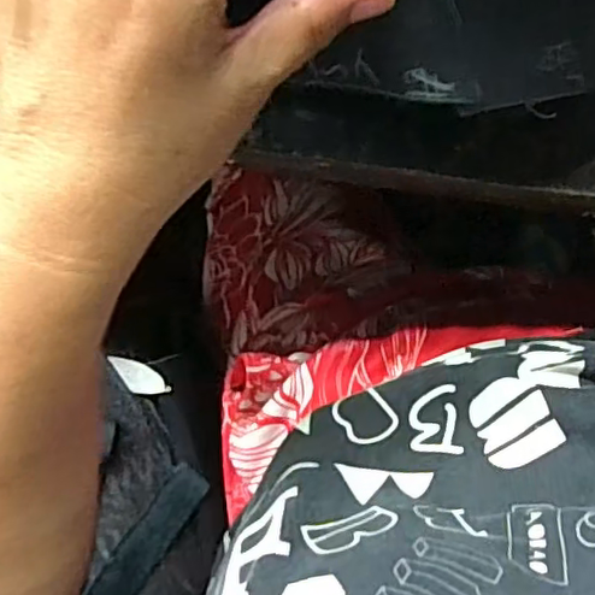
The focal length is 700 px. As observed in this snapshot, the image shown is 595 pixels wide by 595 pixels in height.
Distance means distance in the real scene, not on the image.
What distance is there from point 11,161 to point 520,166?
0.627 feet

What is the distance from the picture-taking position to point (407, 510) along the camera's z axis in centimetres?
27.5

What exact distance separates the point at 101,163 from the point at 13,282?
45 mm

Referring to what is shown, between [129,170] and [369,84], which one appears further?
[369,84]

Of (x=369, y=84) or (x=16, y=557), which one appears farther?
(x=16, y=557)

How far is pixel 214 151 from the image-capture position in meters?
0.218

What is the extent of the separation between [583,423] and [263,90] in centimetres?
18.9

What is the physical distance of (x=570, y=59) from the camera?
23.7cm

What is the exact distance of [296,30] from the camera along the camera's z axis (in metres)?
0.210

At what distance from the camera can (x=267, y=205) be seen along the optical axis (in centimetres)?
52.5

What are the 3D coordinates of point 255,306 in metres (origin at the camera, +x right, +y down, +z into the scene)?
(-0.023, 0.005, 0.490)

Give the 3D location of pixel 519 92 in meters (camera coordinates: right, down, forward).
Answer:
(0.081, -0.075, 0.241)

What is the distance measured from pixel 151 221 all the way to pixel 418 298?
0.276 metres

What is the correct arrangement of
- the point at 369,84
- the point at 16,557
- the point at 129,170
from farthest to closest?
1. the point at 16,557
2. the point at 369,84
3. the point at 129,170

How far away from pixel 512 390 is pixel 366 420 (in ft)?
0.230

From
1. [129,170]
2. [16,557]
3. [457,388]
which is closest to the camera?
[129,170]

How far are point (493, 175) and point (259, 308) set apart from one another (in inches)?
9.04

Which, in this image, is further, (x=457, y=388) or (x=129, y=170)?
(x=457, y=388)

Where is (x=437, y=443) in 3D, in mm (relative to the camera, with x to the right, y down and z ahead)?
(65, 66, 314)

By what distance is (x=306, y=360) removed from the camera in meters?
0.447

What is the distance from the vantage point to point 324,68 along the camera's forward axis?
24.5cm

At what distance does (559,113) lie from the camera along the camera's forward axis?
0.287 metres

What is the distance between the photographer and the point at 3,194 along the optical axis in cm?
21.6
